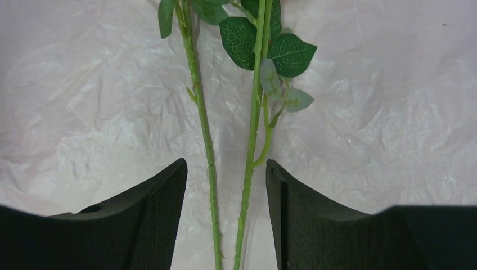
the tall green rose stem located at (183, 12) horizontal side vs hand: left
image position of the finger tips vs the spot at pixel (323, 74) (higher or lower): lower
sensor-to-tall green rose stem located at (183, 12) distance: 7 inches
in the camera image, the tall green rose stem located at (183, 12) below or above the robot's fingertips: above
